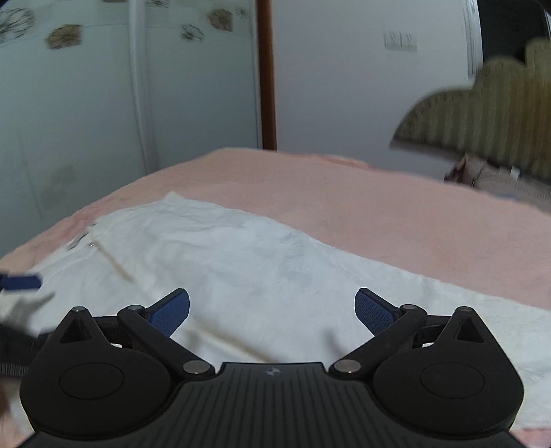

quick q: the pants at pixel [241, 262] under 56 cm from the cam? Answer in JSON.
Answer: {"estimate": true}
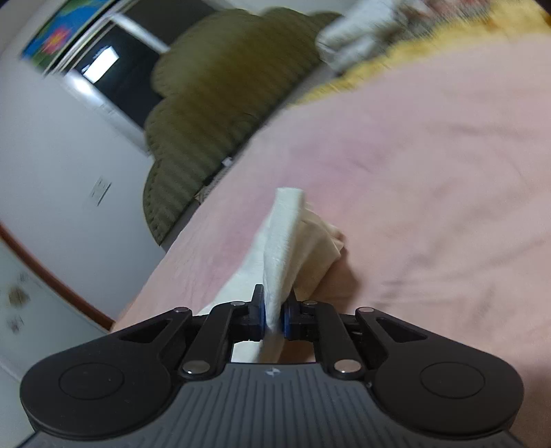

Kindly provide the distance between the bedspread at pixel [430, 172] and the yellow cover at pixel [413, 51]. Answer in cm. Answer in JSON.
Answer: {"estimate_cm": 28.8}
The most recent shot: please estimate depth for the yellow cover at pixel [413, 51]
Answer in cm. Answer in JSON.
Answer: {"estimate_cm": 26.7}
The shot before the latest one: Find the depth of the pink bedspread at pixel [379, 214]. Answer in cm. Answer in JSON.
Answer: {"estimate_cm": 35.8}
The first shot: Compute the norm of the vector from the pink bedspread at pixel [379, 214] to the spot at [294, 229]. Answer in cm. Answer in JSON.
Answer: {"estimate_cm": 13.6}
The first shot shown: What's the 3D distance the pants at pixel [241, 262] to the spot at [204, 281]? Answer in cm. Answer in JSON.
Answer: {"estimate_cm": 4.4}
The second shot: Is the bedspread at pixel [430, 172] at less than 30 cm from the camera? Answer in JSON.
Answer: {"estimate": true}
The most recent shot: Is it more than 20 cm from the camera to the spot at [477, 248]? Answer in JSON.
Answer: {"estimate": false}
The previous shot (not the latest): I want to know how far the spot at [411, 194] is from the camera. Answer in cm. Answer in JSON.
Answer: {"estimate_cm": 41.8}
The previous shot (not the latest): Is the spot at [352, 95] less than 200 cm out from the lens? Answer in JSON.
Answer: {"estimate": true}
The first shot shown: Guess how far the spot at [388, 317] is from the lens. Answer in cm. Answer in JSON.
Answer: {"estimate_cm": 9.6}
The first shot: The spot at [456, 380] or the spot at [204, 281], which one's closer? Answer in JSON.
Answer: {"estimate": "spot at [456, 380]"}
